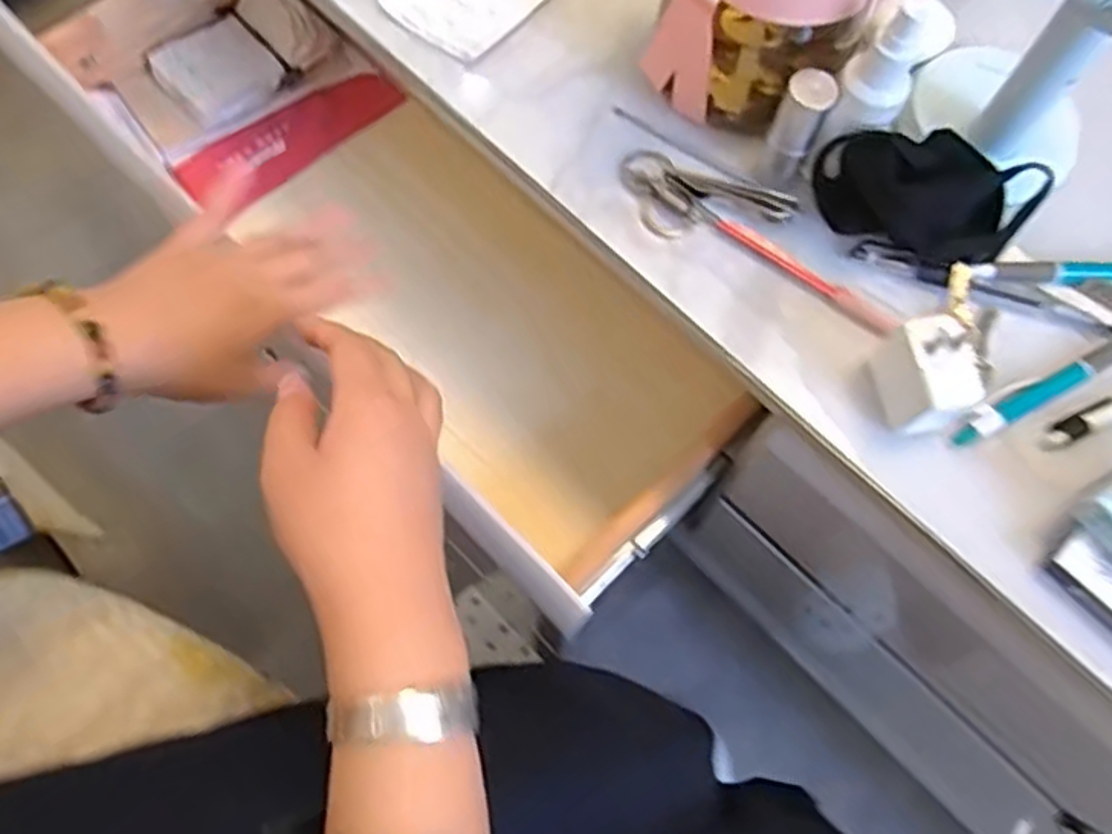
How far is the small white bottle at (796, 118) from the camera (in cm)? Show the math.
Opposite edges: (820, 69), (774, 181)
Real size across the view ~ 6.3 cm
Apparent size = sqrt((820 - 774)**2 + (181 - 69)**2) = 121 px
Focal length ~ 870 px
Distance = focal length * real size / apparent size = 870 * 6.3 / 121 = 45.3 cm
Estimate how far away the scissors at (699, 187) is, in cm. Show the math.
Opposite edges: (622, 161), (793, 217)
Real size across the view ~ 9.9 cm
Apparent size = sqrt((793 - 622)**2 + (217 - 161)**2) = 180 px
Distance = focal length * real size / apparent size = 870 * 9.9 / 180 = 47.9 cm
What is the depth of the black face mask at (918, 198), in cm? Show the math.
Opposite edges: (817, 154), (1021, 227)
Real size across the view ~ 11.4 cm
Apparent size = sqrt((1021 - 817)**2 + (227 - 154)**2) = 217 px
Distance = focal length * real size / apparent size = 870 * 11.4 / 217 = 45.7 cm
